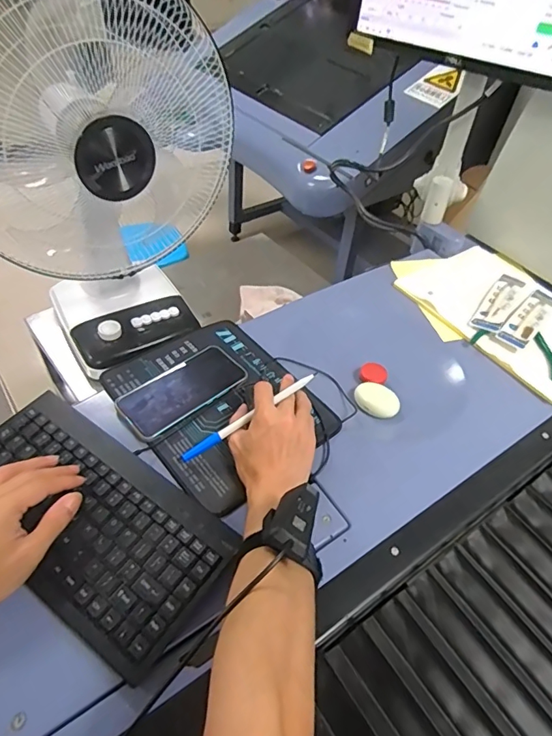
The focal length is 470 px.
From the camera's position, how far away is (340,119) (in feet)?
4.84

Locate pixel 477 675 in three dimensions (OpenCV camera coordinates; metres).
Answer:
(0.180, 0.276, 0.417)

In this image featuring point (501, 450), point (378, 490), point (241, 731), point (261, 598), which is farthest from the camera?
point (501, 450)

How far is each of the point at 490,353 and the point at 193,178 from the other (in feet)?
1.99

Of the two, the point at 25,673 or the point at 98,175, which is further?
the point at 98,175

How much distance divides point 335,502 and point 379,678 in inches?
6.50

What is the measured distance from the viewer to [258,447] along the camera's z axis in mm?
490

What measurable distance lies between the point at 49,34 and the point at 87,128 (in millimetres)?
135

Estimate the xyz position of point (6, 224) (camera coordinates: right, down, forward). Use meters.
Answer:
(-0.439, -0.234, 0.759)

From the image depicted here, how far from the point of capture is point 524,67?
0.66m

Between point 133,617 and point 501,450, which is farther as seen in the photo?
point 501,450

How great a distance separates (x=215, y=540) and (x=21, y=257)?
1.982 ft

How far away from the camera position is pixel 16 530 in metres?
0.40

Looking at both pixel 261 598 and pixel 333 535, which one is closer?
pixel 261 598

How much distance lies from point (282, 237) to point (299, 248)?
11.6 centimetres

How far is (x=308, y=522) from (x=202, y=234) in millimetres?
2212

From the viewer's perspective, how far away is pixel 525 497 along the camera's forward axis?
54.1 cm

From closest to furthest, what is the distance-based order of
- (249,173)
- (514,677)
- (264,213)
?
(514,677), (249,173), (264,213)

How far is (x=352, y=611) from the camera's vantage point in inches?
17.38

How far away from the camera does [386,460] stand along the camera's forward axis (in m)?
0.56

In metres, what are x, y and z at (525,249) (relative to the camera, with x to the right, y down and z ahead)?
(0.454, -0.216, 0.848)

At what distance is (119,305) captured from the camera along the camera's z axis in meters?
1.05

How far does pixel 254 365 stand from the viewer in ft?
2.09
